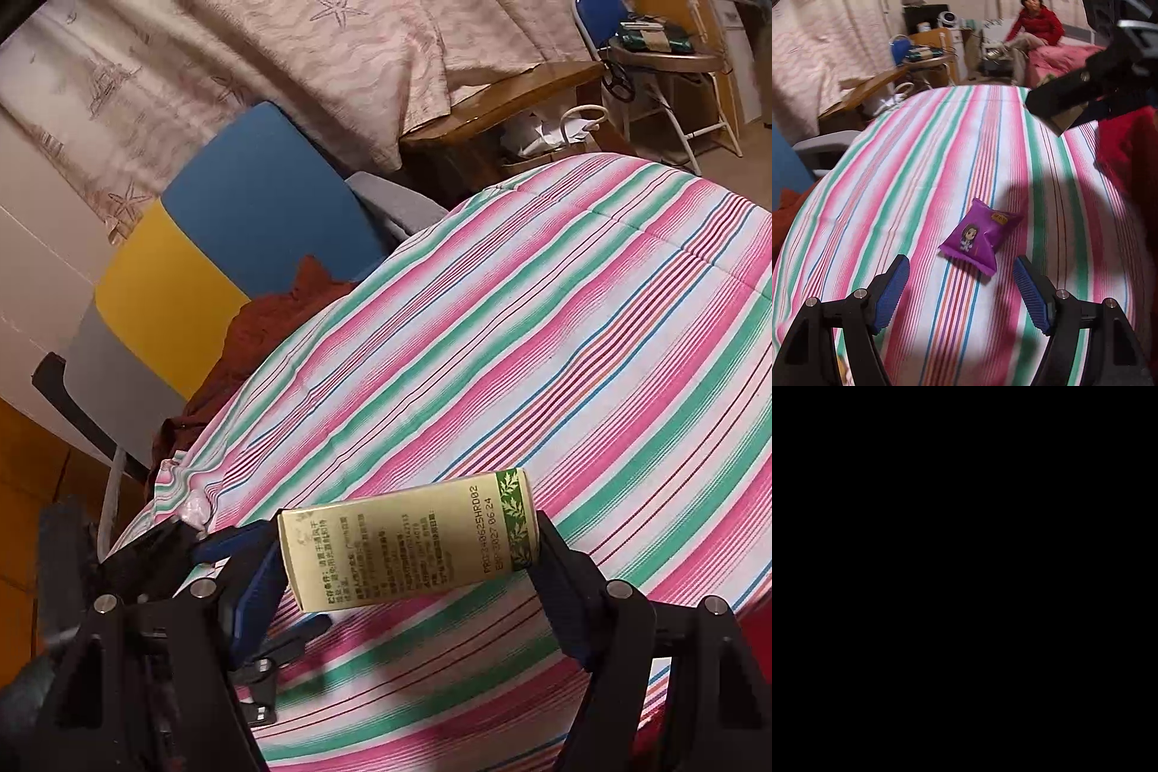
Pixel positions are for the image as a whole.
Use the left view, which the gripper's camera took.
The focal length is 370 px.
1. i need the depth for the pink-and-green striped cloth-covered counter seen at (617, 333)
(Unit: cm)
20.0 cm
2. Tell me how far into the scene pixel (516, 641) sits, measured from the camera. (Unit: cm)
14.0 cm
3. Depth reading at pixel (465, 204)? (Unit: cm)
40.2 cm
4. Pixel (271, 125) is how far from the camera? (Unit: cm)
70.4 cm
